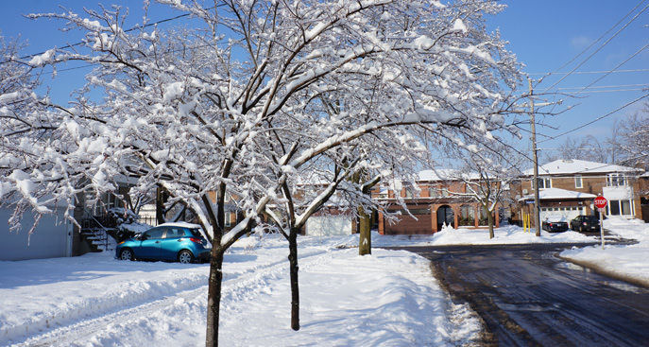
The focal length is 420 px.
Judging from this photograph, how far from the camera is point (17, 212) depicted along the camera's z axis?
374cm

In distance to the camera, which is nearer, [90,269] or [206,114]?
[206,114]

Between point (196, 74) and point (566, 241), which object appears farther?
point (566, 241)

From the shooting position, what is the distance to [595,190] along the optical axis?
48.6m

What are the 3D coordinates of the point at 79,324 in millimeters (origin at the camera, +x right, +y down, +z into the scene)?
(-4248, 2624, 7328)

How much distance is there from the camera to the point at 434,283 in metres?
12.8

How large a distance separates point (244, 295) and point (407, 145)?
6.49 m

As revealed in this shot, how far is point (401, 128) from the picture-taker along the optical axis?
18.0ft

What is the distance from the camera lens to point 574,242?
29344 millimetres

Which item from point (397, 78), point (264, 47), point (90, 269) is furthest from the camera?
point (90, 269)

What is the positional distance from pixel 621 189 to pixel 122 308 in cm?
5191

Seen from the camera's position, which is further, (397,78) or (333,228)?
(333,228)

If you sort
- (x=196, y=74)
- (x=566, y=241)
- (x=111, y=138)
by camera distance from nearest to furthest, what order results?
(x=111, y=138)
(x=196, y=74)
(x=566, y=241)

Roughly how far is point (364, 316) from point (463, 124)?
460cm

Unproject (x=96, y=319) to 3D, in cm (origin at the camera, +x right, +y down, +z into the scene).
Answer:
(-418, 267, 775)

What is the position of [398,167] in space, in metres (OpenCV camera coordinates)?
(1.18, -0.09, 6.73)

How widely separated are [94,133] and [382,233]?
41711 millimetres

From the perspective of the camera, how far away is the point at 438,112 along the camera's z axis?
15.8 feet

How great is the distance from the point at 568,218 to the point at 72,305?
153ft

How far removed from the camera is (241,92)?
19.3 feet

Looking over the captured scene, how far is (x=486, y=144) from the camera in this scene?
4883 mm

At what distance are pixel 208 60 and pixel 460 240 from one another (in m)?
31.2

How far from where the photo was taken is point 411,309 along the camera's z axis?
861 cm
